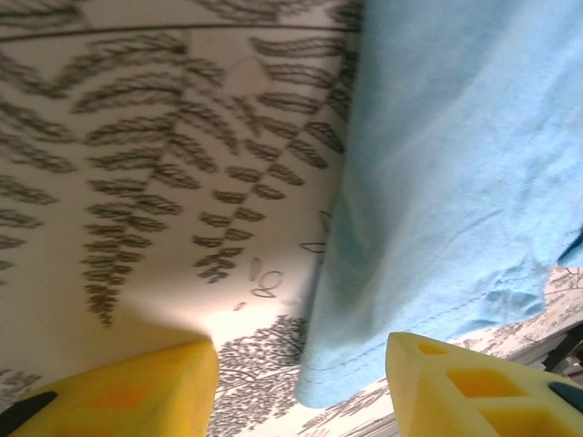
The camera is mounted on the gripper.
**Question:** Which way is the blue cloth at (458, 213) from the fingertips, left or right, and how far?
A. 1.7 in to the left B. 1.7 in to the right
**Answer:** B

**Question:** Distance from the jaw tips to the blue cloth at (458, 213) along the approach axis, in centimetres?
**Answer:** 1.7 cm

